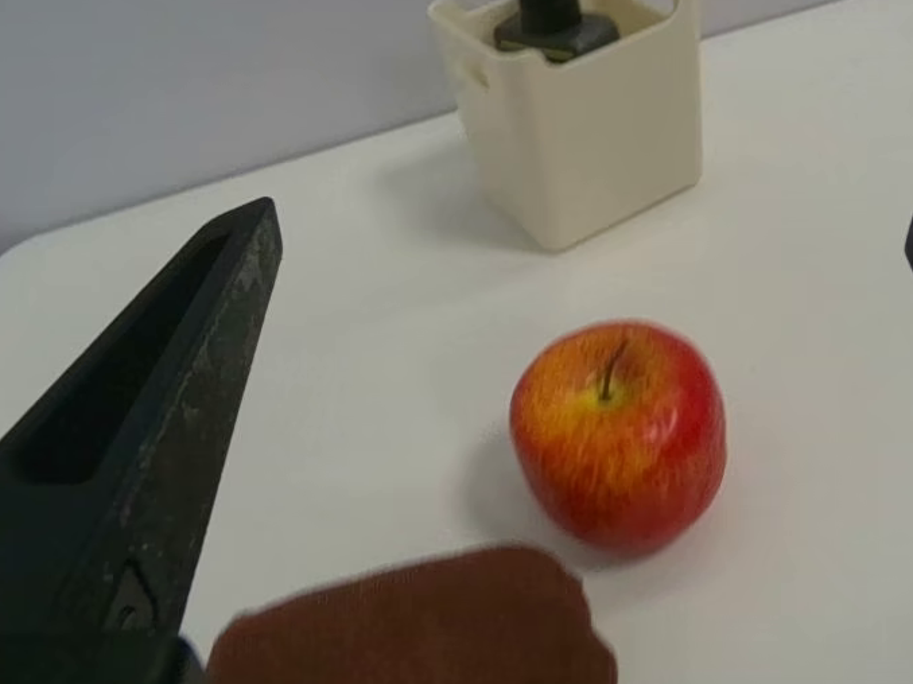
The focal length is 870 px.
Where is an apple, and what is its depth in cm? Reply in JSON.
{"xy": [617, 435], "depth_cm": 29.0}
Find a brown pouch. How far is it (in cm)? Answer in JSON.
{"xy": [416, 636], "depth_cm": 24.6}
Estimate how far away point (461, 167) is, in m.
0.563
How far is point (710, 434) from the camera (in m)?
0.298
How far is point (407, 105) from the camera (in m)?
0.620
